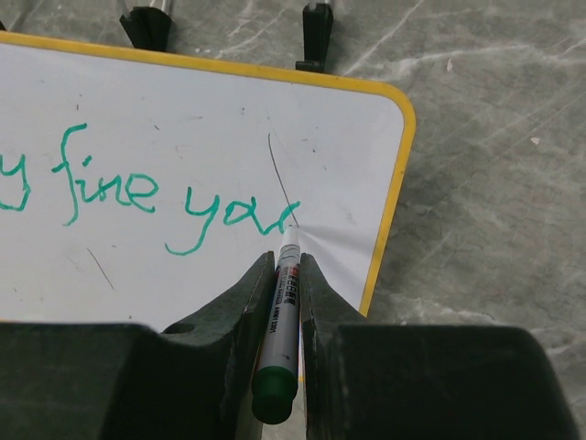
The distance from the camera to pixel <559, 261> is 9.0 inches.
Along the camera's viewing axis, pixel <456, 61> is 9.9 inches out.
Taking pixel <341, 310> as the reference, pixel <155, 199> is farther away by 4.7 inches.
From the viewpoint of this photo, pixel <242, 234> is 8.3 inches away.
